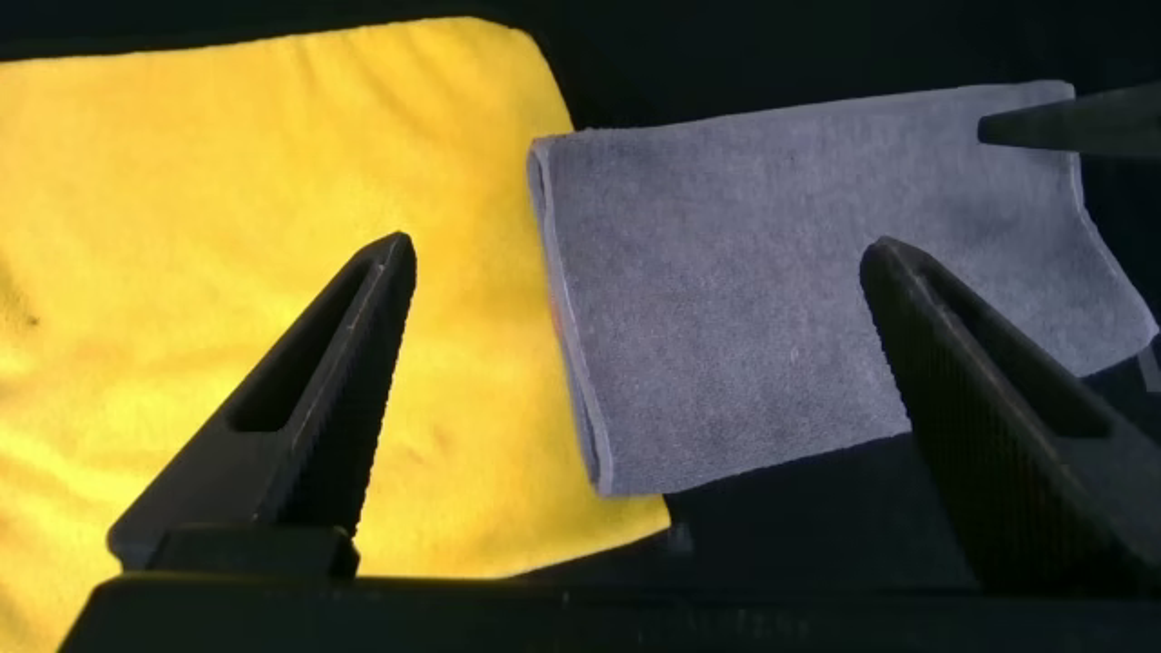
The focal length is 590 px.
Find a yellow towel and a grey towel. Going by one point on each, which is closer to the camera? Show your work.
Yellow towel: at (211, 165), depth ≈ 25.8 cm
Grey towel: at (715, 216), depth ≈ 30.2 cm
Comparison: 25.8 < 30.2
Closer to the camera: yellow towel
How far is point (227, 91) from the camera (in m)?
0.26
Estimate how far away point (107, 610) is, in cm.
5.4
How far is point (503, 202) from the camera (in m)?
0.28
